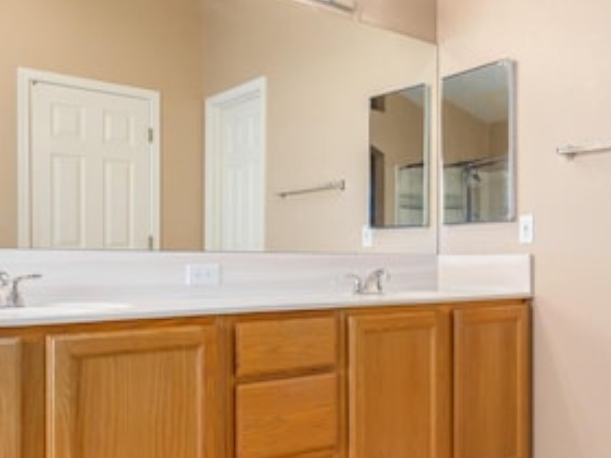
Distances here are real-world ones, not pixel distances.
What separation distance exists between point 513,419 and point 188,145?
156 centimetres

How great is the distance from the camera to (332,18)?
2.75m

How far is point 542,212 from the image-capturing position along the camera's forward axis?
2496 millimetres

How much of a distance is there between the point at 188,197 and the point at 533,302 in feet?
4.41

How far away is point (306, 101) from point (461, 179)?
73cm

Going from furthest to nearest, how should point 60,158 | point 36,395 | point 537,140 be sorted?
point 537,140 → point 60,158 → point 36,395

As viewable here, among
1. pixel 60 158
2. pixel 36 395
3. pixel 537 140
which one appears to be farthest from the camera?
pixel 537 140

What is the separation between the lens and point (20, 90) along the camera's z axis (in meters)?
2.11

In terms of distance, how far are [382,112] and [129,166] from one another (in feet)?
3.68

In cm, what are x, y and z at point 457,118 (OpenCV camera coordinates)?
(67, -48, 288)

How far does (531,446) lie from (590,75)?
56.6 inches

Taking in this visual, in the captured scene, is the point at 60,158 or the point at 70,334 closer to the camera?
the point at 70,334

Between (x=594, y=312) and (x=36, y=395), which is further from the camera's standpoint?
(x=594, y=312)

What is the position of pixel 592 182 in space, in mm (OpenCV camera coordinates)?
(1042, -172, 2312)

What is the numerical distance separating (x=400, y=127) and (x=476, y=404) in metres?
1.24

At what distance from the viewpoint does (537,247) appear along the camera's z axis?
2.51 metres

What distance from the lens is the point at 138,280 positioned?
2.23 m

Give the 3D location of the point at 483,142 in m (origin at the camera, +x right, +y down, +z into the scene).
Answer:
(0.75, -0.36, 2.75)

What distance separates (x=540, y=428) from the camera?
2485 mm

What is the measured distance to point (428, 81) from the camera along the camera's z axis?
2986 millimetres

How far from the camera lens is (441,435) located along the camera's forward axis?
2241mm

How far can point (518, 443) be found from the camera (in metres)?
2.46
